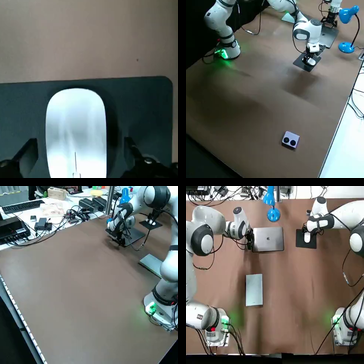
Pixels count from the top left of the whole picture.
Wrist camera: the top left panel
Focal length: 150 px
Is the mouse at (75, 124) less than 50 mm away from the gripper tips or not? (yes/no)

yes

